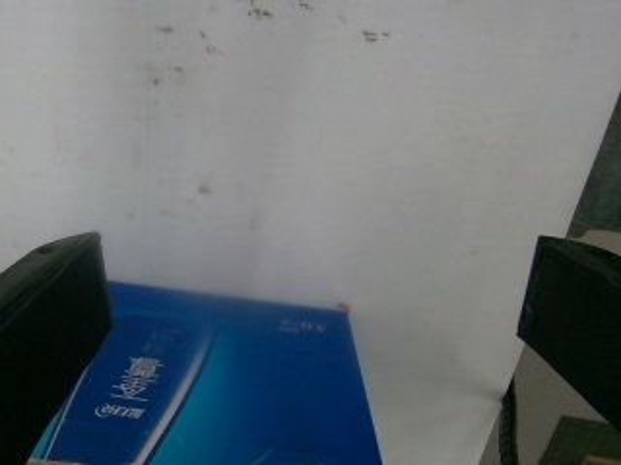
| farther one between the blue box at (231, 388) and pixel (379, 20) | pixel (379, 20) |
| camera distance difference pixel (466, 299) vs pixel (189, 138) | 5 centimeters |
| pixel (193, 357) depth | 24 centimeters |
